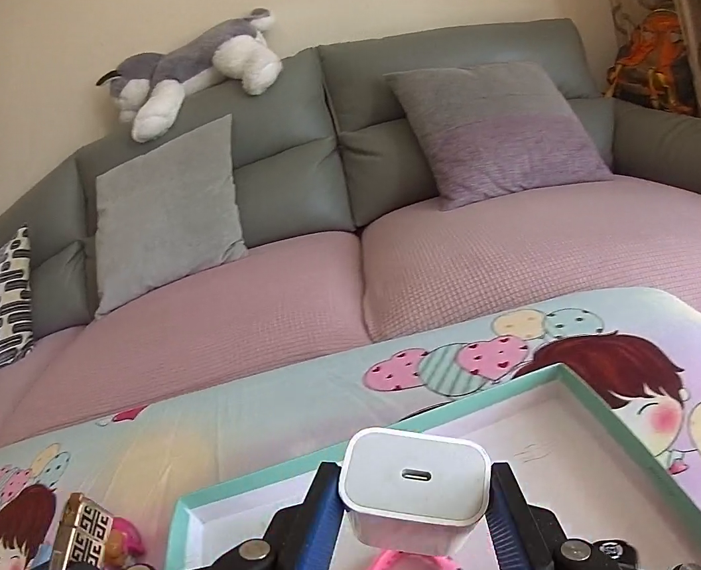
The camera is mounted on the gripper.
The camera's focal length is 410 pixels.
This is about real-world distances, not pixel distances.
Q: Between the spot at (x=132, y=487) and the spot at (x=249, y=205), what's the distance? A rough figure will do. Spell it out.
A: Seventy-three centimetres.
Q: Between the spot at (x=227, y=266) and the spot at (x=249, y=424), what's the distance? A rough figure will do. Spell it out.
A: Fifty-four centimetres.
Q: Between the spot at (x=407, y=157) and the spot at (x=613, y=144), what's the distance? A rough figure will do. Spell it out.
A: Fifty-eight centimetres.
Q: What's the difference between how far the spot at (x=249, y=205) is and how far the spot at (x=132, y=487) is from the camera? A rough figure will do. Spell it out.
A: Sixty-three centimetres.
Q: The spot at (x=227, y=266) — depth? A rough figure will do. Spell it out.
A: Eighty-three centimetres.
